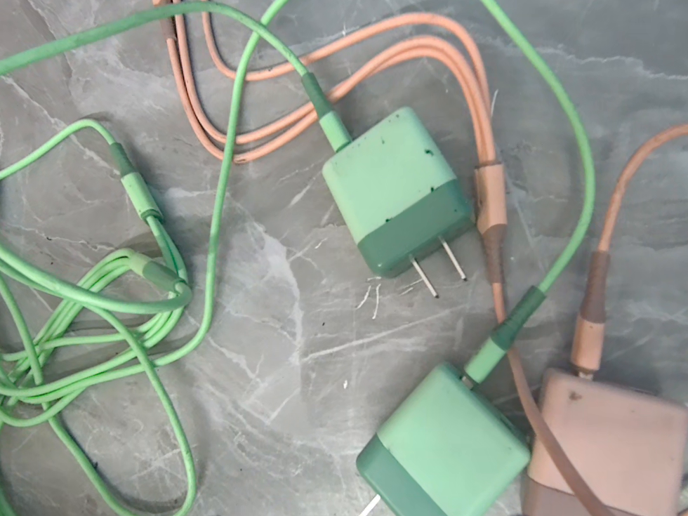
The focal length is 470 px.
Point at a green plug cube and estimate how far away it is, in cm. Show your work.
Position in the image: (445, 455)
Opposite edges: (391, 510), (494, 408)
Size in pixels = √((494 − 391)² + (510 − 408)²) = 145 px
True size ≈ 4.7 cm
Depth = focal length × true size / size in pixels = 470 × 4.7 / 145 = 15.2 cm
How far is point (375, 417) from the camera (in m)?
0.19
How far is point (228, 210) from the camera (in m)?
0.21
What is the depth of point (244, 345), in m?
0.21
